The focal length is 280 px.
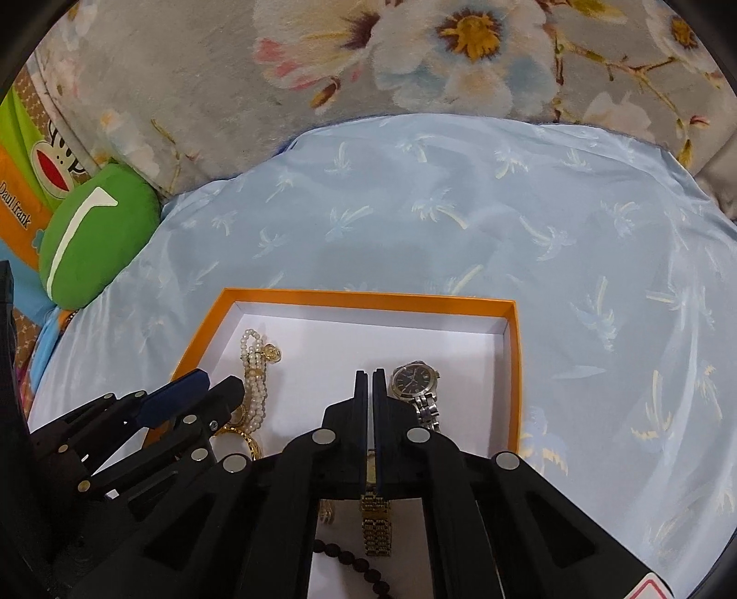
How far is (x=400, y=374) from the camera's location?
0.148m

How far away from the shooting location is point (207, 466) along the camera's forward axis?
63 mm

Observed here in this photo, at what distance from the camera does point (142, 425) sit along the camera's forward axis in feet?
0.339

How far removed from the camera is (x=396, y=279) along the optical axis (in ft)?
0.695

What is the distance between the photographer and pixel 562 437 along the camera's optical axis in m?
0.115

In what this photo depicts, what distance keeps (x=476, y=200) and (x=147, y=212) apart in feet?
1.881

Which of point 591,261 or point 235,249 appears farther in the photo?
point 235,249

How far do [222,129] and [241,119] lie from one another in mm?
39

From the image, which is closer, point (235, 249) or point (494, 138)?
point (494, 138)

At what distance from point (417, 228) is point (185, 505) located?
235 millimetres

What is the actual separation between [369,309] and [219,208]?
0.303 m

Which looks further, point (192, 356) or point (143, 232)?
point (143, 232)

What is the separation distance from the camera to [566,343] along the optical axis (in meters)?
0.145

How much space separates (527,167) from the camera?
0.723 ft

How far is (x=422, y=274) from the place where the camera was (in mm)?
207

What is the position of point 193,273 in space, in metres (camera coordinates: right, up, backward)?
(-0.204, 0.042, -0.284)

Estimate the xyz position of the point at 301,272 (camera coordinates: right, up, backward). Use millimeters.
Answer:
(-61, 33, -245)
